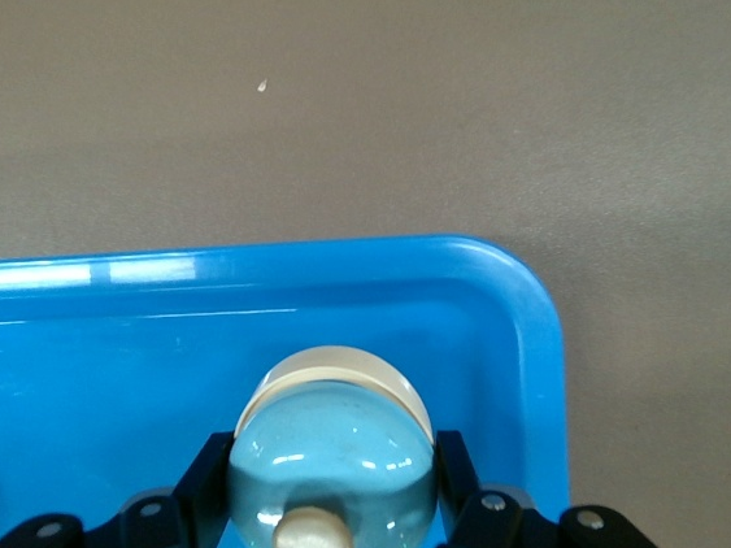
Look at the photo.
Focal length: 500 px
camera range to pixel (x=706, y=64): 7.1 in.
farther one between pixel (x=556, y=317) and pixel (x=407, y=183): Pixel (x=407, y=183).
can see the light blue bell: Yes.
